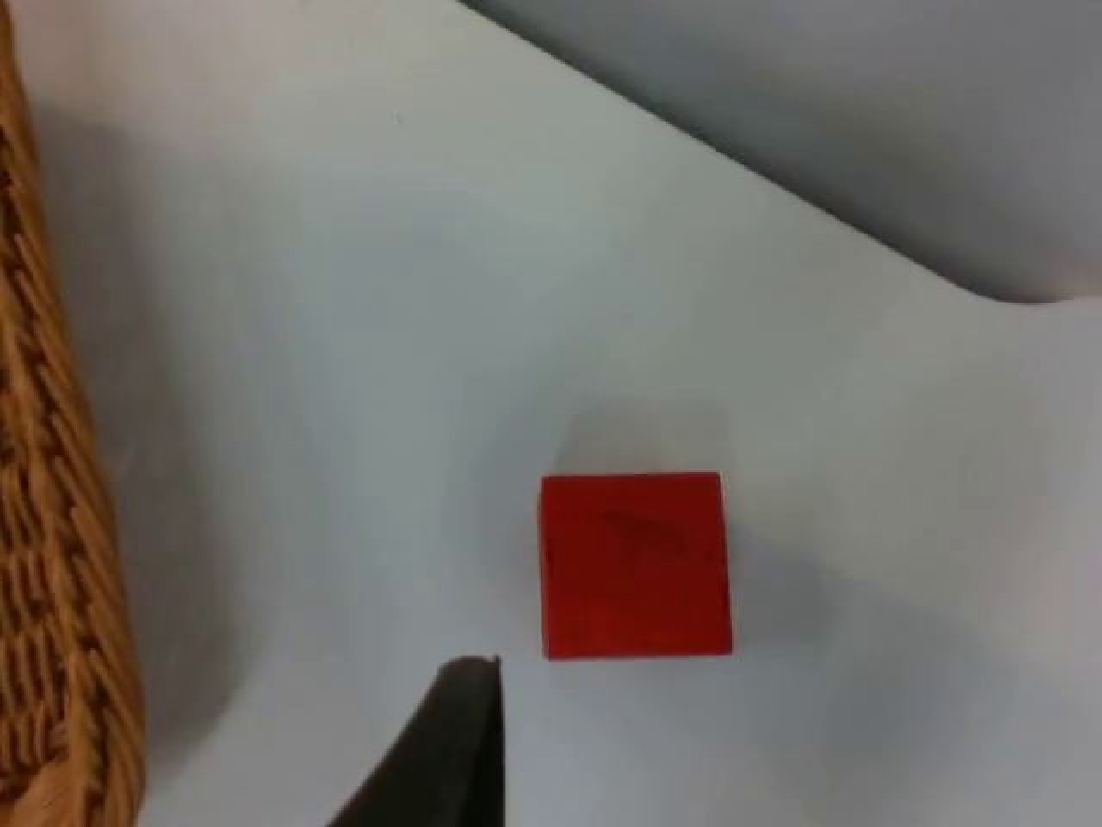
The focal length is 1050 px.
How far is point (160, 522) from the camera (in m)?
0.325
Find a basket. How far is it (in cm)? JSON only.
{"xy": [71, 693], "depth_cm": 24.9}
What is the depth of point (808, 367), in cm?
34.3
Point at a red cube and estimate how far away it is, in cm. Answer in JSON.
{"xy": [632, 543], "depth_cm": 27.8}
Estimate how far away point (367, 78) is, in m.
0.362
